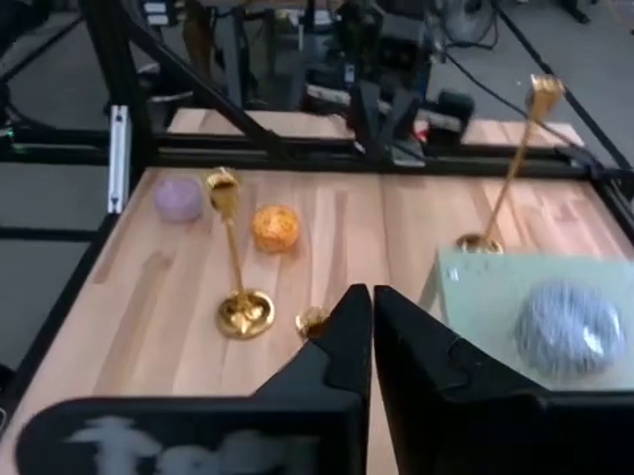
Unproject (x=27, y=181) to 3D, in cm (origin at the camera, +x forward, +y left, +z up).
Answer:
(197.1, 129.8, 25.2)

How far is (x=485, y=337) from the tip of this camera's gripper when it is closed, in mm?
225

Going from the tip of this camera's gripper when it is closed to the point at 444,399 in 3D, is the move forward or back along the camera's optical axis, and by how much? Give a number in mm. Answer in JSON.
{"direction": "back", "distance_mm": 52}

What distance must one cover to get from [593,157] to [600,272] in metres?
0.44

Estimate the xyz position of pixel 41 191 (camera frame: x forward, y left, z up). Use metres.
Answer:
(1.921, 1.203, 0.200)

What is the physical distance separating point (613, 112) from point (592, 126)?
0.27 m

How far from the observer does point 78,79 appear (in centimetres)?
267.2

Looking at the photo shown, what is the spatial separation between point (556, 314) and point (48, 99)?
9.543 ft

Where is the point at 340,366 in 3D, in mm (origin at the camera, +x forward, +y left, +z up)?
(65, -4, -20)

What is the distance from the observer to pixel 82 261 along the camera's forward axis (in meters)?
0.55

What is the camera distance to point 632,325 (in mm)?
308

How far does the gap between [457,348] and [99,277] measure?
0.55 metres

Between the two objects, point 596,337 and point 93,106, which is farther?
point 93,106

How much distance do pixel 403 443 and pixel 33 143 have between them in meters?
0.82

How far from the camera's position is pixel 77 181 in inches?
77.78

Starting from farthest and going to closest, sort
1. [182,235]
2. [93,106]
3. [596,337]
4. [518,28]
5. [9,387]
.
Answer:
1. [518,28]
2. [93,106]
3. [182,235]
4. [9,387]
5. [596,337]

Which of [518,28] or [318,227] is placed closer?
[318,227]

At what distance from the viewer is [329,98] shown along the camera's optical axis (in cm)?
46.1

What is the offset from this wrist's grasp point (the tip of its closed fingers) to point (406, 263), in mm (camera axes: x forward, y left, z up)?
(444, -100, -15)

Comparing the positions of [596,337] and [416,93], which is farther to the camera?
[416,93]

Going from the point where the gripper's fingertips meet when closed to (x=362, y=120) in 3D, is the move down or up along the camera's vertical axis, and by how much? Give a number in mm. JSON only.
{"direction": "up", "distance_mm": 141}

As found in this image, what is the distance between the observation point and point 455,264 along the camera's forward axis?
35.0cm

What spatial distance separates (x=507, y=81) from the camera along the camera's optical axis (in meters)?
2.85

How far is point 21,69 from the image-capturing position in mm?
2776

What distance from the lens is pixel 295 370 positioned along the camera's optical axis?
0.212ft

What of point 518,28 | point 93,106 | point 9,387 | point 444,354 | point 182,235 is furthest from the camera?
point 518,28

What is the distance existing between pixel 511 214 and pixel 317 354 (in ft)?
2.06
